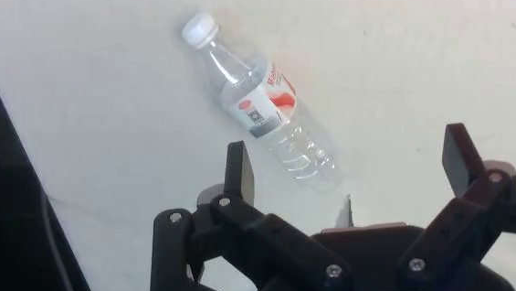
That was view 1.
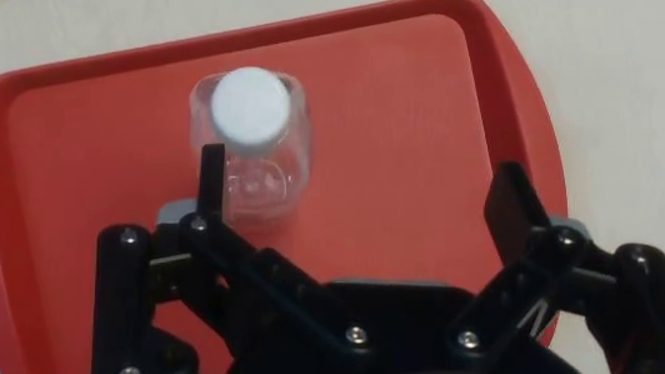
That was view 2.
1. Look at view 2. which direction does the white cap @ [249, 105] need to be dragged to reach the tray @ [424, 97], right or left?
right
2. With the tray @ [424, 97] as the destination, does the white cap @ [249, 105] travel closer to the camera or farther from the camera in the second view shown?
farther
